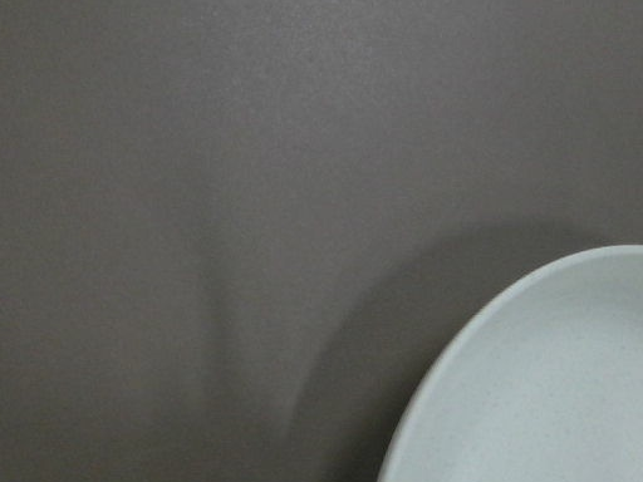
The depth of point [269, 14] is 18.7 centimetres.
The direct distance between point [513, 382] and point [269, 14] works out to 14.0 centimetres.
Along the camera's viewing axis, point [128, 350] is 15.5 centimetres out.
Point [73, 255] has a depth from the camera of 15.4 centimetres.
The camera is separated from point [513, 382] by 18.4 centimetres.
Measured point to point, point [187, 329] and point [128, 350] are 1.6 centimetres apart.
